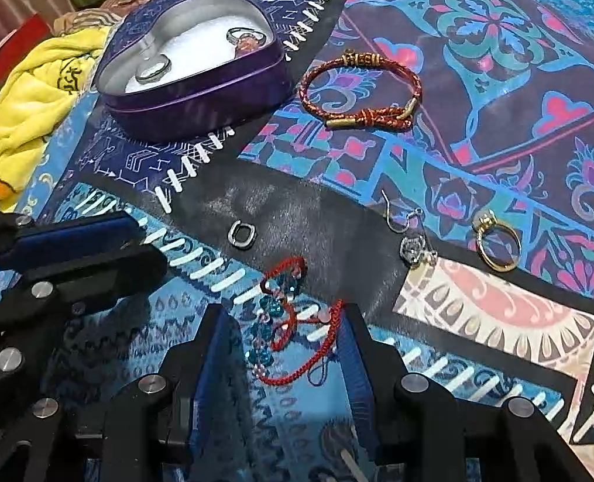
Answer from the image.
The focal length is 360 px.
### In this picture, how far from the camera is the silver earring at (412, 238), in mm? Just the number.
131

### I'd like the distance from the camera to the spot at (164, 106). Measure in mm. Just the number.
149

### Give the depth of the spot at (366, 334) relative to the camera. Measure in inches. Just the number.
3.9

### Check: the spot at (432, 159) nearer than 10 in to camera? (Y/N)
Y.

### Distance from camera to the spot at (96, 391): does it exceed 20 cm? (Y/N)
N.

